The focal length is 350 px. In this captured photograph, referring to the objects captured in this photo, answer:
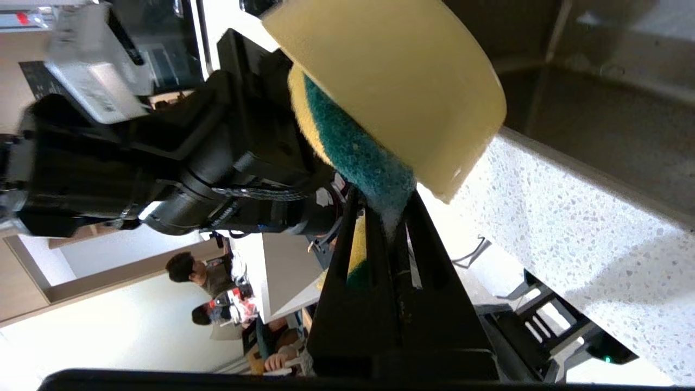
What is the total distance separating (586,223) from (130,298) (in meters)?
4.070

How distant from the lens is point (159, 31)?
111.5 cm

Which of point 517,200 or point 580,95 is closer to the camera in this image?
point 517,200

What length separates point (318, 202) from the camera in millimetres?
564

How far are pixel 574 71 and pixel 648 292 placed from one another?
0.302 meters

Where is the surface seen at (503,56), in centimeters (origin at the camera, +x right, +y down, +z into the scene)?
(18.9, -17.2, 42.7)

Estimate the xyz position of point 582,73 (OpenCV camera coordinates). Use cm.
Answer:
(27.8, -14.8, 41.4)

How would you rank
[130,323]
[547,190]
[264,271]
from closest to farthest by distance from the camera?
1. [547,190]
2. [264,271]
3. [130,323]

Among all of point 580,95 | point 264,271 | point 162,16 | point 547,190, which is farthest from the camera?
point 264,271

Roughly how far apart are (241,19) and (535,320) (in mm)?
1033

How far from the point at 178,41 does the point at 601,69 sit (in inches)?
47.92

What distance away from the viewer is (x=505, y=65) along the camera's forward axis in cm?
43.8

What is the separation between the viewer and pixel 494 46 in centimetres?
40.9

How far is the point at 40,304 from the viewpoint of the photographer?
3.049 metres

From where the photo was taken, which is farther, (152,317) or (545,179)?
(152,317)

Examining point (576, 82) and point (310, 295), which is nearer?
point (576, 82)

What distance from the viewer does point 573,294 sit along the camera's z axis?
27.2 cm

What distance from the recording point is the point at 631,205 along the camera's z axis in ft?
0.718

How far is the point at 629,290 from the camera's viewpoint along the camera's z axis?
234mm

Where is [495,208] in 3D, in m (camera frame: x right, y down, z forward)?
(0.132, 0.011, 0.316)

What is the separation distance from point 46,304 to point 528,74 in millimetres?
4071

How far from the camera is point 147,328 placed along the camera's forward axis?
3.608m

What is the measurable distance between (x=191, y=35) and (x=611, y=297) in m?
1.327
